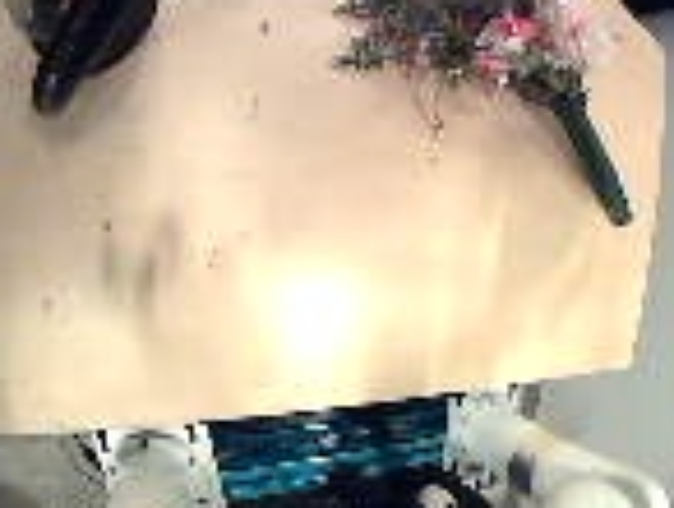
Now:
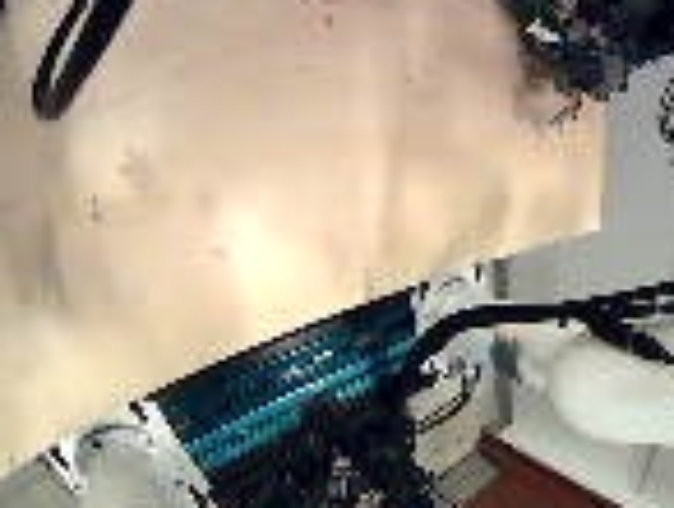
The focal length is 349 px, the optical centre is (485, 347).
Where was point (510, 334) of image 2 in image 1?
[529, 453]
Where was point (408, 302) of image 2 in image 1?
[445, 406]
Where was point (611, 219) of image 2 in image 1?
[642, 361]
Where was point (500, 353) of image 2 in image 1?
[517, 468]
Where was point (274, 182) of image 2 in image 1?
[363, 285]
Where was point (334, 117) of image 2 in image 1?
[423, 243]
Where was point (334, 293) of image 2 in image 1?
[387, 386]
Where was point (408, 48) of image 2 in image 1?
[493, 193]
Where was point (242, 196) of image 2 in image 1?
[335, 289]
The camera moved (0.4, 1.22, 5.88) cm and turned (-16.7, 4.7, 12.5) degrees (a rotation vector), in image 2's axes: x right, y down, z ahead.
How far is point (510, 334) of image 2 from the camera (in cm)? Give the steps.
Match in image 1: (529, 453)
Lens distortion: small
Without the rotation = (529, 453) rotated by (16.7, -4.7, -12.5) degrees = (509, 340)
Shift in y = 340 - 334 = 6 px, too small to triangulate
Depth by eye ≈ 41.1 cm
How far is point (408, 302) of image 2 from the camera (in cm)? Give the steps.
Match in image 1: (445, 406)
Lens distortion: small
Without the rotation = (445, 406) rotated by (16.7, -4.7, -12.5) degrees = (419, 315)
Shift in y = 315 - 302 = 13 px
Pixels from centre = 315 - 347 = -32 px
Depth = (focal length × move down - pixels from centre × move ahead) / shift = (349 × 1.22 - (-32) × 5.88) / 13 = (425.78 - (-188.16)) / 13 = 613.94 / 13 = 47.2 cm
